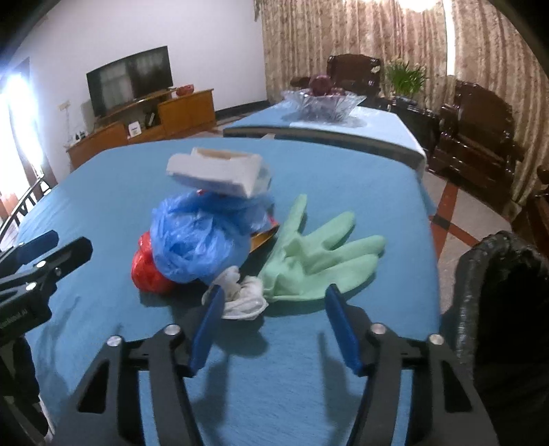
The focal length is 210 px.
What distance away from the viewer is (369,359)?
0.06 meters

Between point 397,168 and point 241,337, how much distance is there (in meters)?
0.36

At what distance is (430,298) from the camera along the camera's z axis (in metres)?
0.14

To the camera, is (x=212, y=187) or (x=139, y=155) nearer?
(x=212, y=187)

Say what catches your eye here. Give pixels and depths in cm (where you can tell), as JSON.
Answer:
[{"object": "green rubber glove", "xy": [319, 257], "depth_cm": 16.6}, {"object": "blue plastic bag", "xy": [203, 240], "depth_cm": 11.8}, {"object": "white wad", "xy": [243, 295], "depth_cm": 12.5}, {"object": "black trash bin", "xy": [504, 308]}, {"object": "white carton", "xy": [219, 171], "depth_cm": 11.8}]

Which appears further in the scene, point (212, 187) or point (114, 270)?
point (114, 270)

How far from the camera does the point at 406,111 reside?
1.45 meters

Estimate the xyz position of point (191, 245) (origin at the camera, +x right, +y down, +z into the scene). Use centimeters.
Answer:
(-4.8, 0.7, 11.6)

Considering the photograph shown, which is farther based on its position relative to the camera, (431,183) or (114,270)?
(431,183)

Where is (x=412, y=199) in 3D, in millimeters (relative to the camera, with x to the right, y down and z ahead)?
(193, -48, 249)

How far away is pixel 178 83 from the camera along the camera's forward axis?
220.2 cm

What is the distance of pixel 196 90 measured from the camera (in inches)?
96.86

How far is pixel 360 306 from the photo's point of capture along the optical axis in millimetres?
148

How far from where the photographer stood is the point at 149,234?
0.16m

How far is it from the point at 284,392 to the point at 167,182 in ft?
1.16

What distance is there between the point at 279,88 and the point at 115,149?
3336 millimetres

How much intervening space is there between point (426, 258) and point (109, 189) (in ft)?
1.86

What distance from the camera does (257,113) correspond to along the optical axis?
69.4 cm
